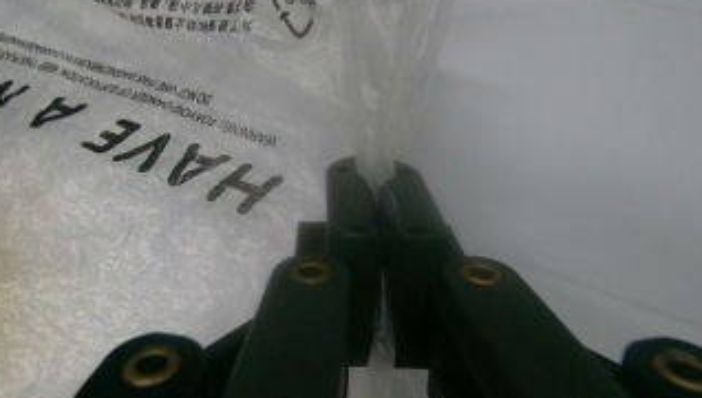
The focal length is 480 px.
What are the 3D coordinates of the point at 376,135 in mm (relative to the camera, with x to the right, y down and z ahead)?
(6, -16, 121)

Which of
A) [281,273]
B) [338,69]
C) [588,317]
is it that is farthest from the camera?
[338,69]

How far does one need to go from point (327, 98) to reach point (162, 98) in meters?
0.050

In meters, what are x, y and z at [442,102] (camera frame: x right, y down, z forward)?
(0.027, -0.028, 0.140)

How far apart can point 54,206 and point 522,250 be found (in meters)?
0.122

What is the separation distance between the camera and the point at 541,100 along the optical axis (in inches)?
5.59

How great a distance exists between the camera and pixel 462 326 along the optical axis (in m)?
0.065

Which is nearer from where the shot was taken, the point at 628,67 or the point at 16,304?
the point at 16,304

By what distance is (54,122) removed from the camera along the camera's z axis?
0.136 m

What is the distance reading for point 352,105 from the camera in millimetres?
129

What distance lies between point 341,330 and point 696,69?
5.60 inches

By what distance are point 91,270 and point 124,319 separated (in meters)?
0.022

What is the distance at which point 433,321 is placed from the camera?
7.6 centimetres

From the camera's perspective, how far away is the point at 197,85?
14.1cm

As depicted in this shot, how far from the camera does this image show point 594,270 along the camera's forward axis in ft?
0.380

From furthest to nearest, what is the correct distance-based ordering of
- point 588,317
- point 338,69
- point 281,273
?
point 338,69
point 588,317
point 281,273

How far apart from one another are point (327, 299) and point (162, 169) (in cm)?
7.0

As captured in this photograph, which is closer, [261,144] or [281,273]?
[281,273]

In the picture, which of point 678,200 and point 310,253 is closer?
point 310,253

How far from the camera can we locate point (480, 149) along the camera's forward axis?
135 mm

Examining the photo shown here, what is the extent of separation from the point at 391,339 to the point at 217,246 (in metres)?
0.040

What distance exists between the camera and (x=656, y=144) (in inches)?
5.19

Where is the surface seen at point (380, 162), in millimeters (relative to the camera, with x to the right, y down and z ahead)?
(7, -8, 109)
